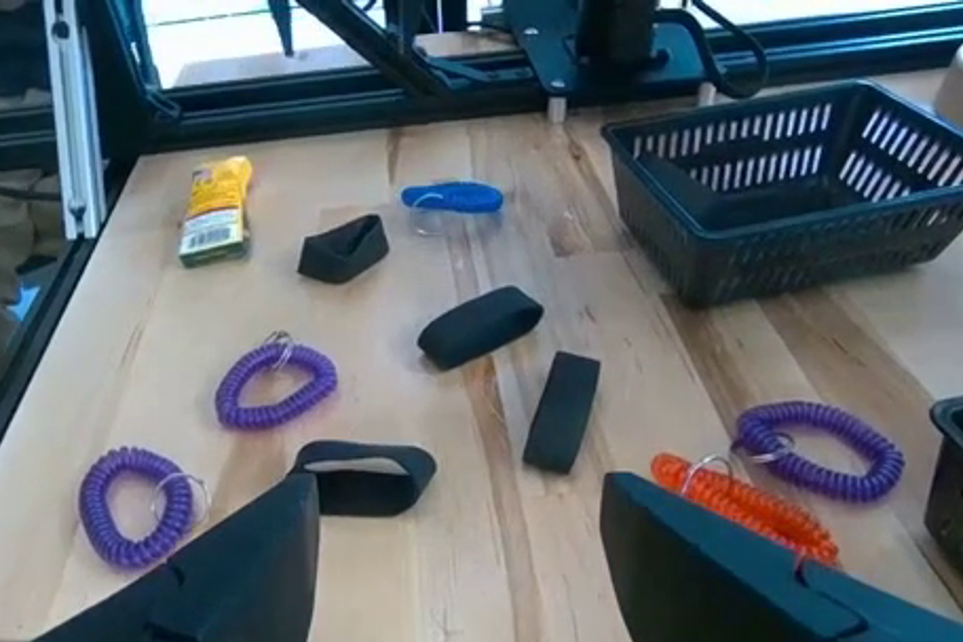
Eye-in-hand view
Which sideways move, left or right, lines the gripper up with the yellow packet?
a. left b. right
Answer: a
Tell me: right or left, which direction moves the gripper toward the purple coil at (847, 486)?
a. left b. right
Answer: b
To get to the purple coil, does the yellow packet need to travel up or down in the frame?
a. down b. up
Answer: a
Is a 70 centimeters forward movement of the gripper going to undershoot the yellow packet with the fingertips?
a. Yes b. No
Answer: b
